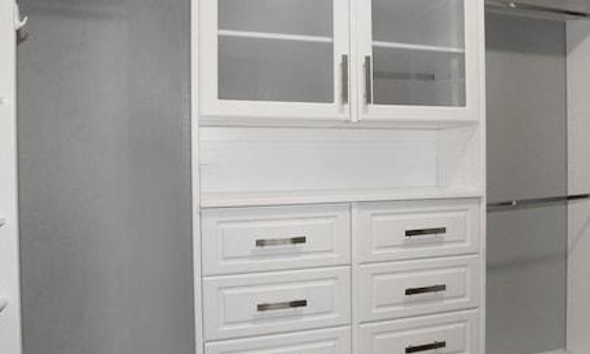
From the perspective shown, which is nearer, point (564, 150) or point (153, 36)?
point (153, 36)

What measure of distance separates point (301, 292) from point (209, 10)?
3.38 ft

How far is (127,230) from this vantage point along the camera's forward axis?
206 centimetres

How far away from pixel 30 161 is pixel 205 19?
0.90 m

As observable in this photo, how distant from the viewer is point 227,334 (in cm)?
171

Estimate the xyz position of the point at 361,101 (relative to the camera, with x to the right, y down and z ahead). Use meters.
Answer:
(0.25, -0.28, 1.84)

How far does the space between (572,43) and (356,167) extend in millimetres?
1397

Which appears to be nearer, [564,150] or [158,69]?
[158,69]

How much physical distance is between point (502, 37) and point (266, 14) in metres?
1.31

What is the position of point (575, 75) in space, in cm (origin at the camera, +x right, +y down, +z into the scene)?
(147, -53, 252)

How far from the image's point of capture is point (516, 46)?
2.46 m

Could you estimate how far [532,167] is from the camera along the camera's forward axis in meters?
2.50

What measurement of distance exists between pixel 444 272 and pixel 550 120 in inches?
46.3

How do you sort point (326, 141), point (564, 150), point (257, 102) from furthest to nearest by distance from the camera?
point (564, 150) > point (326, 141) > point (257, 102)

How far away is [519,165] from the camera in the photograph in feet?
8.12

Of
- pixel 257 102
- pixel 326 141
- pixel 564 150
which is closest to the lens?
pixel 257 102

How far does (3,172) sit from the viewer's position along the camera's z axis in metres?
1.54

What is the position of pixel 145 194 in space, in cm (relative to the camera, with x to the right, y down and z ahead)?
(-61, 8, 207)

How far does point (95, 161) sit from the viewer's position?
6.66 feet

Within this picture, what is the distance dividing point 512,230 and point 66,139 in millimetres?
2109

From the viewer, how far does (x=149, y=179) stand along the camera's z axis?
2075 mm

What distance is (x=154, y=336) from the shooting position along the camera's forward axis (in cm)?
209

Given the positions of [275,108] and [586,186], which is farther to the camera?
[586,186]
